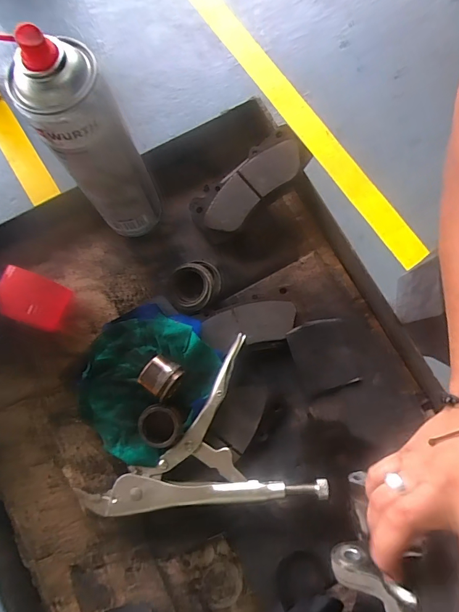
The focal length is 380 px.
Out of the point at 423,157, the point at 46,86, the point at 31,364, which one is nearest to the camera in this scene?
the point at 46,86

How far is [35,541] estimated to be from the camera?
383mm

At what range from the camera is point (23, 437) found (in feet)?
1.318

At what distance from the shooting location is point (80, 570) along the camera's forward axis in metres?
0.378

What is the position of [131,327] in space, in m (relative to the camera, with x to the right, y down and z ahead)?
(-0.106, 0.023, 0.407)

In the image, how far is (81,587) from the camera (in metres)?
0.374

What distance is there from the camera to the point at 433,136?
4.527ft

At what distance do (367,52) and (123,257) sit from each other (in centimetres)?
142.1

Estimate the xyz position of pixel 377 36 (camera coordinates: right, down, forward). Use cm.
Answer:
(54.8, -99.6, 140.0)

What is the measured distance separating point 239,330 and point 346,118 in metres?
1.263

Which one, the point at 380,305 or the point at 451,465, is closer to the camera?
the point at 451,465

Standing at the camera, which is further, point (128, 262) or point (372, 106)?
point (372, 106)

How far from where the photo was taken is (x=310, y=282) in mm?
425

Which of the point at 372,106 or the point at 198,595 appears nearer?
the point at 198,595

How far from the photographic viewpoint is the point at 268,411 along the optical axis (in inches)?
15.64

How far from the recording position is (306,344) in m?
0.403

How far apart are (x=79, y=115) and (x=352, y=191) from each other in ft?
4.100

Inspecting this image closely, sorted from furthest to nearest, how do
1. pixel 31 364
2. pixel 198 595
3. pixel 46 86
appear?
1. pixel 31 364
2. pixel 198 595
3. pixel 46 86

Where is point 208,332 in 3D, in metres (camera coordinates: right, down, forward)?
(-0.022, 0.028, 0.407)

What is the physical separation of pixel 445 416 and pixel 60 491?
0.373 metres

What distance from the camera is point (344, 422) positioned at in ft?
1.303

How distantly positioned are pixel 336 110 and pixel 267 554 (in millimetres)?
1417

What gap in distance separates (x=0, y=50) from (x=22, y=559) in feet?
6.135
